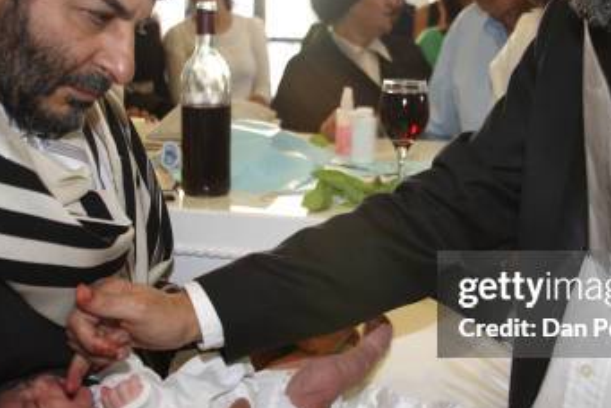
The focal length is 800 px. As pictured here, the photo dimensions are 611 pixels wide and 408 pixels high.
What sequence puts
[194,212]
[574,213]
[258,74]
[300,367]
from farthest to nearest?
1. [258,74]
2. [194,212]
3. [300,367]
4. [574,213]

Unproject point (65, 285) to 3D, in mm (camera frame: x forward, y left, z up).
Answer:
(1512, 444, -151)

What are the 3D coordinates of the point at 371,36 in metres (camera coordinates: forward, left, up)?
(4.65, -0.39, 0.98)

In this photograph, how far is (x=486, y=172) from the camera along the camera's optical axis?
1.62 m

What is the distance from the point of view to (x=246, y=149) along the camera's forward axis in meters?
2.55

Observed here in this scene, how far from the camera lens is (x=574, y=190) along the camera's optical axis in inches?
56.2

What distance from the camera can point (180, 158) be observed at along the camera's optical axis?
8.07 feet

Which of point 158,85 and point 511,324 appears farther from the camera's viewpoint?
point 158,85

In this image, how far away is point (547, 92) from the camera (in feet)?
4.88

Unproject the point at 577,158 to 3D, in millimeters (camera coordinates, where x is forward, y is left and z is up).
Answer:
(1420, -489, 82)

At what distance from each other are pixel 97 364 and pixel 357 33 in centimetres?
339

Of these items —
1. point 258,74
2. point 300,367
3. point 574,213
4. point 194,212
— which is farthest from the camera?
point 258,74

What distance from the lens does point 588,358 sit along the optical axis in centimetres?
134

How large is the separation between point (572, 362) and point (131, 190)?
40.6 inches

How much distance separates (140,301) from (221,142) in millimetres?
827

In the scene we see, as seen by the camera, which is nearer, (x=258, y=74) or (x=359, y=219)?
(x=359, y=219)

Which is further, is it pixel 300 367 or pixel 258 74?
pixel 258 74

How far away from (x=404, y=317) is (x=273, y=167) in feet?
2.05

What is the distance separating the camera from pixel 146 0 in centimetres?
164

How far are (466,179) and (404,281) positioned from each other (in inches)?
9.7

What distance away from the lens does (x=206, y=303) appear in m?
1.56

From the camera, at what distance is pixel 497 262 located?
166cm

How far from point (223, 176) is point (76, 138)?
549mm
